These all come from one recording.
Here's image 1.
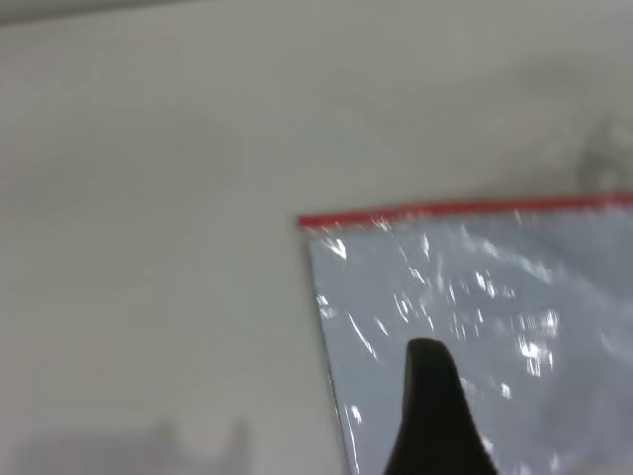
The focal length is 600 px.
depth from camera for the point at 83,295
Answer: about 16.7 inches
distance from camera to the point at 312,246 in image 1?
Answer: about 18.1 inches
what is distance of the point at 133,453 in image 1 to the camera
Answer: about 15.7 inches
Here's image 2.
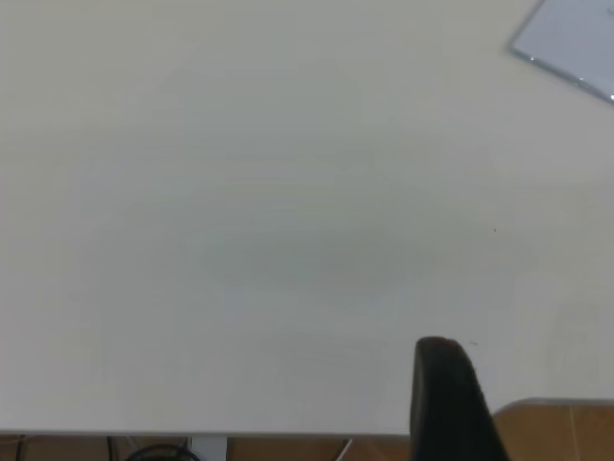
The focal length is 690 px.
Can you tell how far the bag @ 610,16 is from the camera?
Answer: about 22.9 inches
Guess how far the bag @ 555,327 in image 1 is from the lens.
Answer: about 18.1 inches
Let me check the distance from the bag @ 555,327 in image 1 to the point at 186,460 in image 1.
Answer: about 11.1 inches
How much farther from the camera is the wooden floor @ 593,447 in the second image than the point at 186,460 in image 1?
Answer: 28.1 inches
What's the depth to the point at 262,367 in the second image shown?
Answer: about 18.3 inches
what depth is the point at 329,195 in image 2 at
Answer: about 20.5 inches
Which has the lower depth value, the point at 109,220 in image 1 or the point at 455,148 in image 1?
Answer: the point at 109,220 in image 1
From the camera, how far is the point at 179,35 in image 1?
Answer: about 20.0 inches
